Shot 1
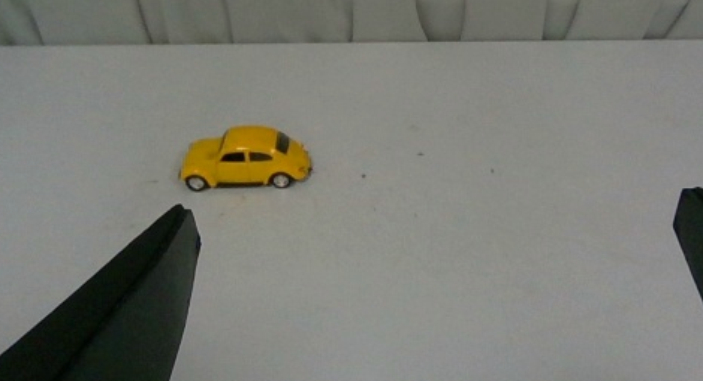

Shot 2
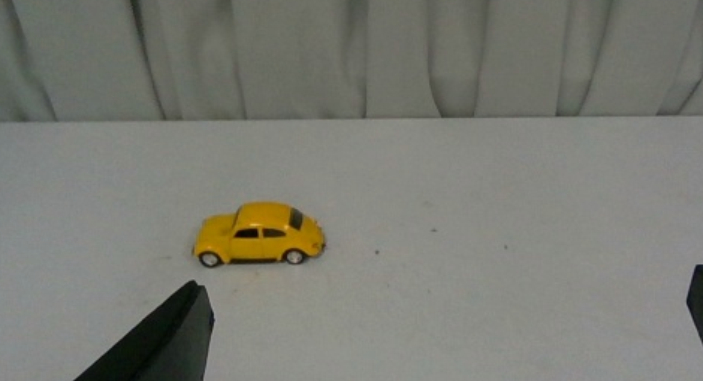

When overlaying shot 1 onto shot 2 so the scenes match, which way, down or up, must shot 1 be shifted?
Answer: down
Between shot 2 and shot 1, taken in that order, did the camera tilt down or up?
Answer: down
